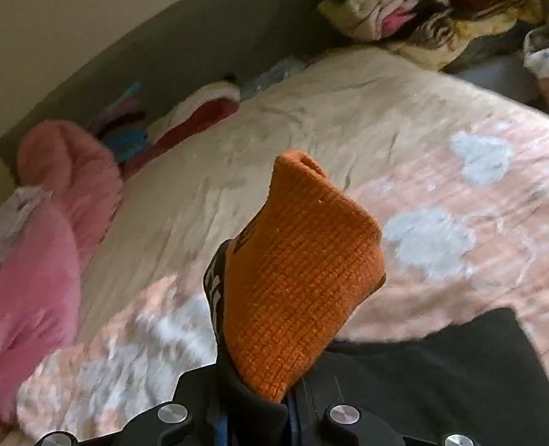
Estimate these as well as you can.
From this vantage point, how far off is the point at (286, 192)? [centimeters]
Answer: 8.4 centimeters
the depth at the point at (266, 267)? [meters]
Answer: 0.082 meters
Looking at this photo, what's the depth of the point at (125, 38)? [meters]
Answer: 1.772 meters
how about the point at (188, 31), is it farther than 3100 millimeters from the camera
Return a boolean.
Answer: false
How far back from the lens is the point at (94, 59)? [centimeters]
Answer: 179.6 centimeters
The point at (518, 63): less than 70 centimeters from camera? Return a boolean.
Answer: false
